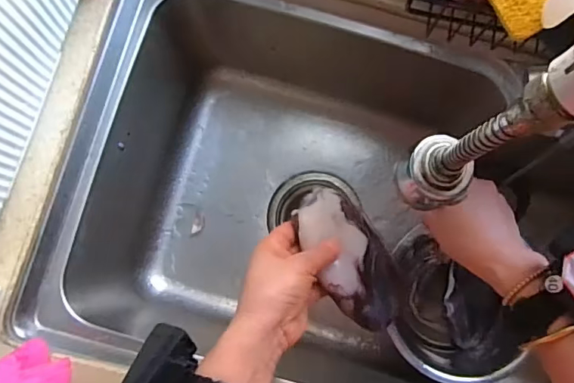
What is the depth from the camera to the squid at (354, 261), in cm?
44.4
